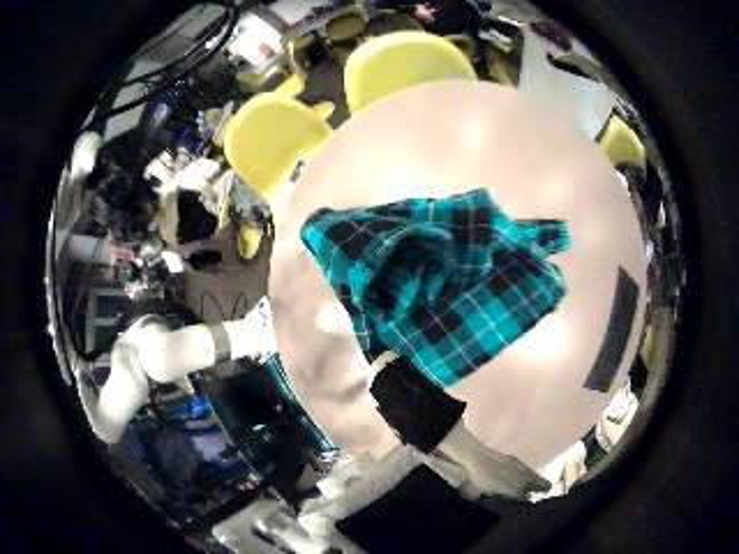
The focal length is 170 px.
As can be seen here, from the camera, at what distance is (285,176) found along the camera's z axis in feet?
2.593

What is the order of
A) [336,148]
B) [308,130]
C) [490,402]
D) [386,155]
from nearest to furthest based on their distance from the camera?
[490,402] → [386,155] → [336,148] → [308,130]

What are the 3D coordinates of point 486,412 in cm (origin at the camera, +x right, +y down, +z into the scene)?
(19.1, 21.8, 18.5)

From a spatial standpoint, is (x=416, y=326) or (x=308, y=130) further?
(x=308, y=130)

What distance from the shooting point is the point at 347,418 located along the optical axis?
0.266 m

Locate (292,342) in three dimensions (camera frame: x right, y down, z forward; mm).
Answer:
(-143, 141, 318)

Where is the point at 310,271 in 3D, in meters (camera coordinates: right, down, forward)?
(-0.097, -0.002, 0.310)

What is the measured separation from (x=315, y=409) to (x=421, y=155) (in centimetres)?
51.8

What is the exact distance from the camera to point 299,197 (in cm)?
33.4

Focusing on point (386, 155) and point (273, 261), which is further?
point (273, 261)

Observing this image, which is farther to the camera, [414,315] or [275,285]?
[275,285]

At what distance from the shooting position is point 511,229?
0.534ft

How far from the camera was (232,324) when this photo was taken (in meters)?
0.341

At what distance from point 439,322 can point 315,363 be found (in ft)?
0.788

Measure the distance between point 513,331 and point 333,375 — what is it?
283mm

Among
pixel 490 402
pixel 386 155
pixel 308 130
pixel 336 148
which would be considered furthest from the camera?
pixel 308 130

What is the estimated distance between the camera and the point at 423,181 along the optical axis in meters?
0.245

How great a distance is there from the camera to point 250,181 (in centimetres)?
70.2

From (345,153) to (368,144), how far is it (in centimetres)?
4.9

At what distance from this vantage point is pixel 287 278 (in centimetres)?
33.0

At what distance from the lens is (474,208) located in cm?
17.7

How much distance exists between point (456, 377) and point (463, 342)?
0.147ft

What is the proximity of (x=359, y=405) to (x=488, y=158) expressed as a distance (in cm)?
47.0
